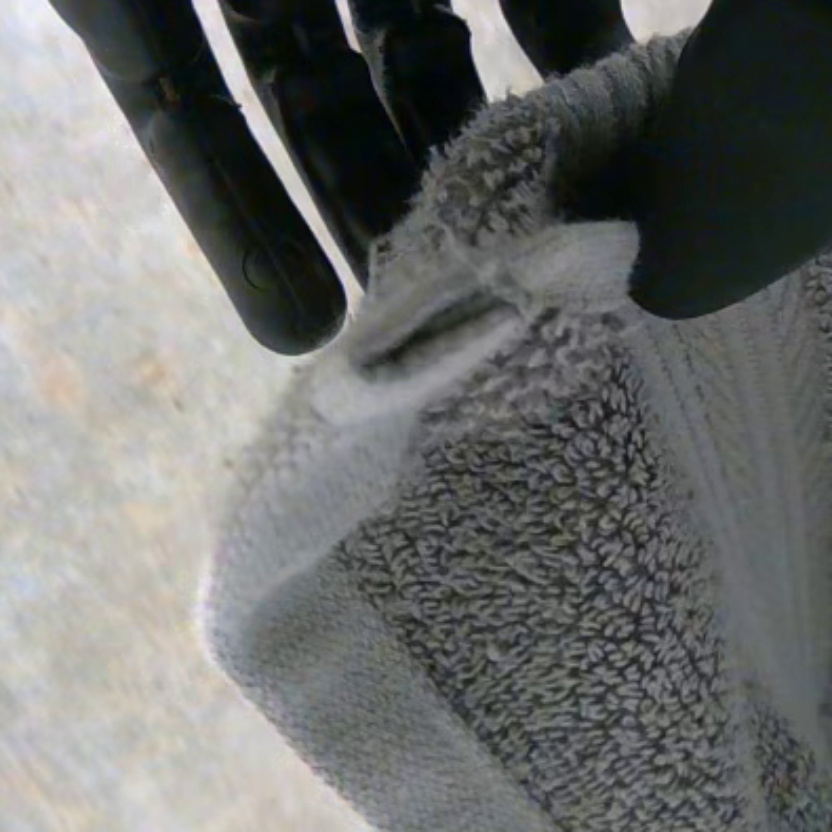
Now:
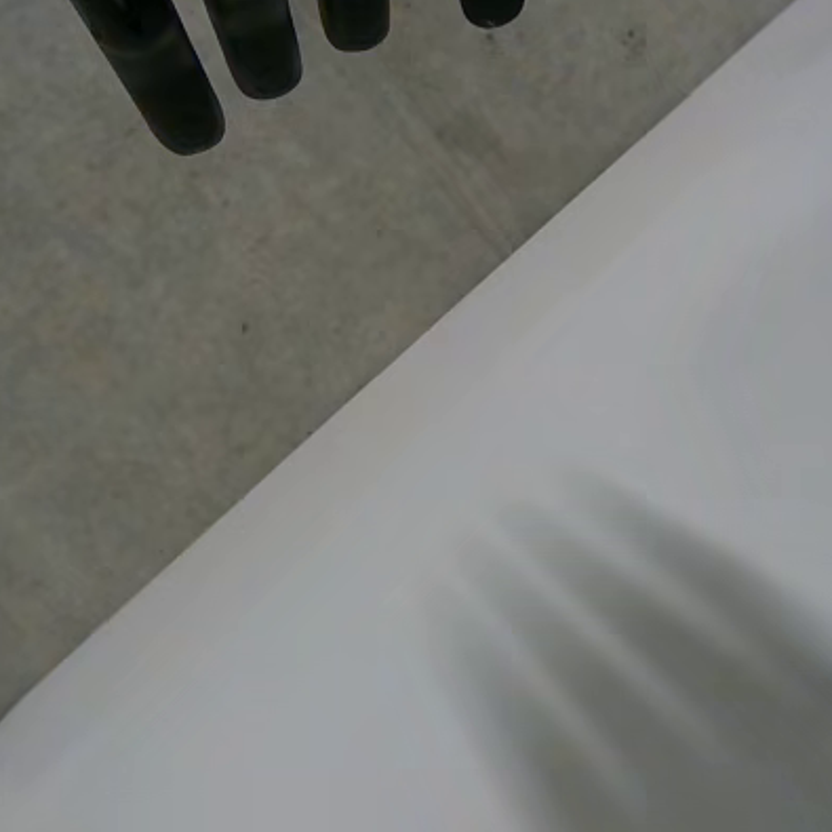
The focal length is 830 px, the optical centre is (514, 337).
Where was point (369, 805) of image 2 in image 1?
out of view
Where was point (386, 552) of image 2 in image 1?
out of view
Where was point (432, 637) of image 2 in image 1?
out of view
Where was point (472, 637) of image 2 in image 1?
out of view
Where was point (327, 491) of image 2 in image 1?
out of view
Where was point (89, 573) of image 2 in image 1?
out of view
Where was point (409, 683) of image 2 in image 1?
out of view
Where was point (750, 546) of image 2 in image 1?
out of view
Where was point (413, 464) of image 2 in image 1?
out of view
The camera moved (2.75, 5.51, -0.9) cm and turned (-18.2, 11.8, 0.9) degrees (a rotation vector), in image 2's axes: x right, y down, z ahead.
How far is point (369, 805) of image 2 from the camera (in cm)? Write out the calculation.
Match in image 1: out of view, so can't triangulate
Depth by eye ≈ 28.6 cm
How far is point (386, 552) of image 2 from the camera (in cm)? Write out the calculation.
Match in image 1: out of view, so can't triangulate
Depth by eye ≈ 42.6 cm
